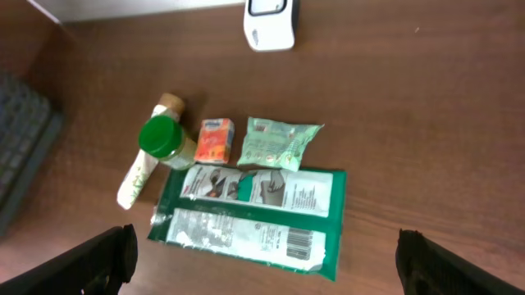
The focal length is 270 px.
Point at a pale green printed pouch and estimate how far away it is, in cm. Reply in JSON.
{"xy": [276, 139], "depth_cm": 39.9}
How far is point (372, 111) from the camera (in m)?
0.397
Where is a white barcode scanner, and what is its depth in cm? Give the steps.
Pixel: (271, 15)
Opposite edges: (244, 25), (296, 25)
Size in pixels = 296 - 244 = 52 px
True size ≈ 9.4 cm
Depth = focal length · true size / size in pixels = 270 · 9.4 / 52 = 48.8 cm
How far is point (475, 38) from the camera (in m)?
0.390
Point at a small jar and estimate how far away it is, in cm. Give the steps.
Pixel: (165, 142)
Opposite edges: (143, 126), (193, 157)
Size in pixels = √((193 - 143)² + (157 - 126)²) = 59 px
True size ≈ 9.2 cm
Depth = focal length · true size / size in pixels = 270 · 9.2 / 59 = 42.1 cm
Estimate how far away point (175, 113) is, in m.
0.492
